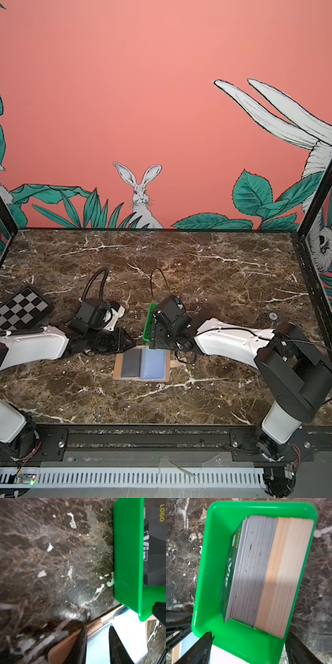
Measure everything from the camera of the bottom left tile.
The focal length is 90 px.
Question: Estimate the distance between the camera and the black card at (156, 548).
Answer: 105 millimetres

Question: If the end effector should aim straight at the black card at (156, 548), what in-plane move is needed?
Answer: right: 69 millimetres and up: 68 millimetres

